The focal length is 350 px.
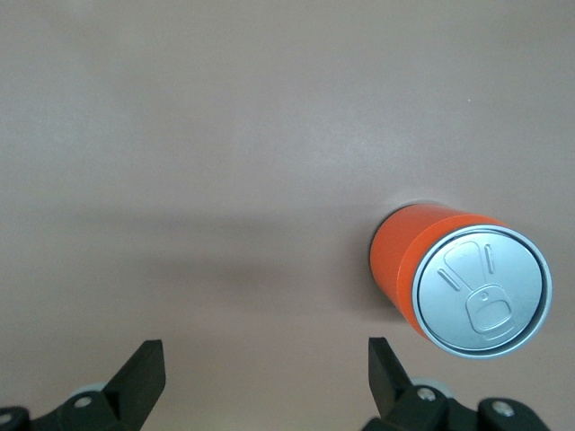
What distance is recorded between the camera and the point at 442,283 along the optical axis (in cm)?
41.0

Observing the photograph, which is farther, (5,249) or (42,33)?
(5,249)

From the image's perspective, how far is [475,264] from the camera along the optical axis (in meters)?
0.408

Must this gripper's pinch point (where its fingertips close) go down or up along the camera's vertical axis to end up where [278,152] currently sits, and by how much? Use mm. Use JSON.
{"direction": "up", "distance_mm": 171}

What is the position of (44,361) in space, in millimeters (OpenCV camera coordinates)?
(-469, 277, 659)

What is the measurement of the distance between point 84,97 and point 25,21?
15.6 cm

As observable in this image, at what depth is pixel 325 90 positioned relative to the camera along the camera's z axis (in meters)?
0.586

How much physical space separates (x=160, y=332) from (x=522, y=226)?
2.227 feet

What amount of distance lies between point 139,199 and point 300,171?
0.290m

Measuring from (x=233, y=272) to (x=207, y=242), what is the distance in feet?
0.232

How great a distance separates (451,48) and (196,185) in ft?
1.604

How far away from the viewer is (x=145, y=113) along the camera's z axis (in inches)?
23.64

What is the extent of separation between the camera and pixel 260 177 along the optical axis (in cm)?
60.6

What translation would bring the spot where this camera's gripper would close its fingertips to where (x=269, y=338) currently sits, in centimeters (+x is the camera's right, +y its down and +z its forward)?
(-2.7, 16.4, 47.6)

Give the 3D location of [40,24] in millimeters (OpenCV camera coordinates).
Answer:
(-425, -329, 589)

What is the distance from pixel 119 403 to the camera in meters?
0.119

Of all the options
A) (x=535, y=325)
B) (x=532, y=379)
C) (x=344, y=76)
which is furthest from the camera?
(x=532, y=379)

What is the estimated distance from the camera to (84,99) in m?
0.601

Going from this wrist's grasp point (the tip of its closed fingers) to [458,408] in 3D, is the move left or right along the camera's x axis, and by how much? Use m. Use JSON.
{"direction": "right", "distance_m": 0.064}

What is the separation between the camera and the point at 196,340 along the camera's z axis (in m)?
0.644

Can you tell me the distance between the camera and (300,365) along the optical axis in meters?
0.643

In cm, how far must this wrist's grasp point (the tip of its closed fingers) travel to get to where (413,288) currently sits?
29.6

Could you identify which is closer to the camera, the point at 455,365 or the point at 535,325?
the point at 535,325

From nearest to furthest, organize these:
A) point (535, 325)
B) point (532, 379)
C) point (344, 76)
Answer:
1. point (535, 325)
2. point (344, 76)
3. point (532, 379)

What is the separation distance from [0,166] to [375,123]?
0.671 m

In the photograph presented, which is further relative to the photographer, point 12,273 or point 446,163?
point 12,273

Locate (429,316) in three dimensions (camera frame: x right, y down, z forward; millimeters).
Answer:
(167, 120, 415)
